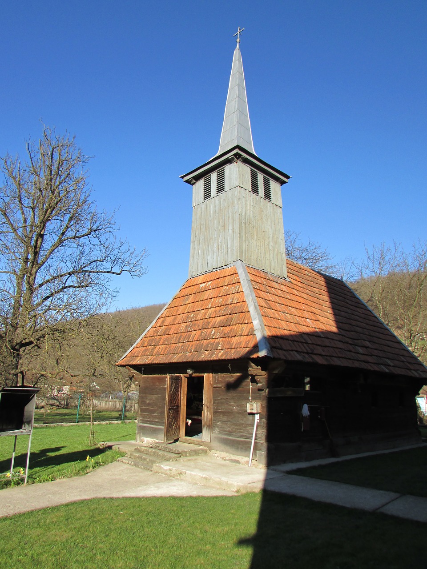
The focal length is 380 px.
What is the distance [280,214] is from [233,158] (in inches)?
110

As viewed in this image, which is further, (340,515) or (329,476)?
(329,476)

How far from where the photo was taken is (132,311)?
1564 inches

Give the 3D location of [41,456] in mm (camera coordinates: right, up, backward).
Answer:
(-4674, -4674, -10406)

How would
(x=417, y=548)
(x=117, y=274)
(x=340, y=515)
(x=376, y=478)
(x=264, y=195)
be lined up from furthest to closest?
(x=117, y=274) > (x=264, y=195) > (x=376, y=478) > (x=340, y=515) > (x=417, y=548)

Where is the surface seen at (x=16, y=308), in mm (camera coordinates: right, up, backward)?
(-7643, -939, -14867)

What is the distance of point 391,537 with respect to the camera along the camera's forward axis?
185 inches

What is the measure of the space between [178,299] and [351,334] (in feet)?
20.3

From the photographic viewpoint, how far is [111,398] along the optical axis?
3325 centimetres

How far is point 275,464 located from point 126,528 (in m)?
4.77

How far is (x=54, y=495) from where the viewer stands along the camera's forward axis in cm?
682

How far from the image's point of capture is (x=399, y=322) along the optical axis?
2927 centimetres

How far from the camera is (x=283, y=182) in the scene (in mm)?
15359

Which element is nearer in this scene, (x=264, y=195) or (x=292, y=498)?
(x=292, y=498)

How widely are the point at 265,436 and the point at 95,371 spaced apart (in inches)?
399

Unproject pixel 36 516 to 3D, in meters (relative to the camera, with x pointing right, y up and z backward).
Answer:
(-2.59, -3.40, -5.61)

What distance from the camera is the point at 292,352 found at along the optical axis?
9.42m

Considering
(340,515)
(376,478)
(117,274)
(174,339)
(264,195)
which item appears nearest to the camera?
(340,515)

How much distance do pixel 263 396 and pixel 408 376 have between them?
790 cm

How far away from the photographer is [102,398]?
32438 mm

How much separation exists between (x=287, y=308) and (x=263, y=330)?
2450mm

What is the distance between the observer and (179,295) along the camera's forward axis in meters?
13.8

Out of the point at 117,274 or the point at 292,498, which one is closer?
the point at 292,498
